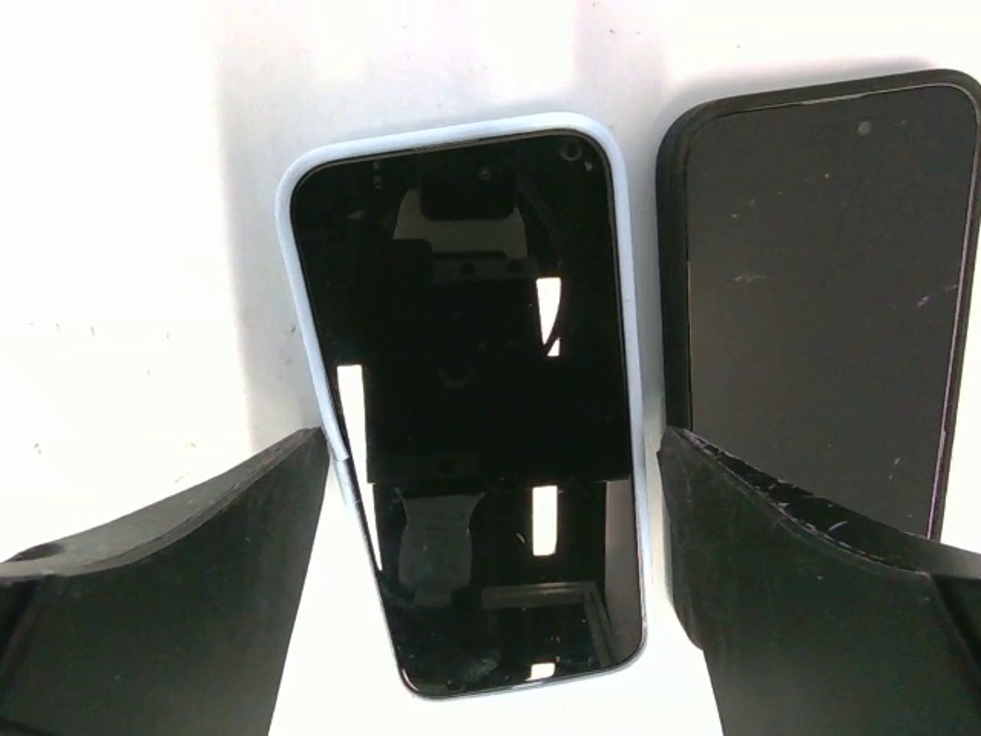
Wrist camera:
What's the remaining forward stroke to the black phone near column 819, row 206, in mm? 36 millimeters
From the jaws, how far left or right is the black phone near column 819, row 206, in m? right by 0.076 meters
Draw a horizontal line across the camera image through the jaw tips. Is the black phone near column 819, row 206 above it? yes
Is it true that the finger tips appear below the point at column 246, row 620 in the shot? no
